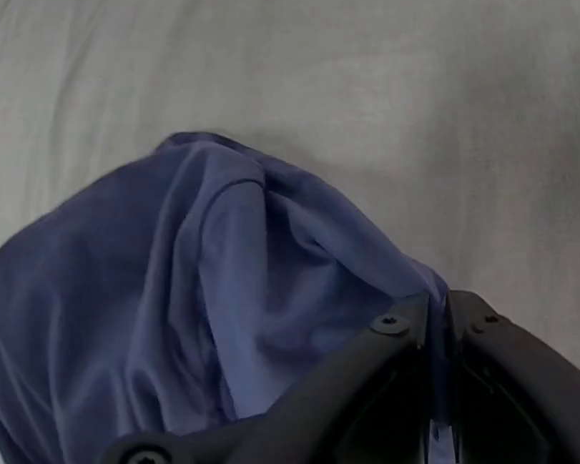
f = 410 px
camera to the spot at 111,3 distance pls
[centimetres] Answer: 36.4 cm
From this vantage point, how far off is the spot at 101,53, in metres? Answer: 0.339 m
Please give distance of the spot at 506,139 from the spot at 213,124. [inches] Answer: 6.9 in
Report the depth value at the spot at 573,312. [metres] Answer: 0.150 m
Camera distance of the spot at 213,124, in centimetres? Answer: 25.5 cm
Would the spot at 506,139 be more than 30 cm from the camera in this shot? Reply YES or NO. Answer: NO
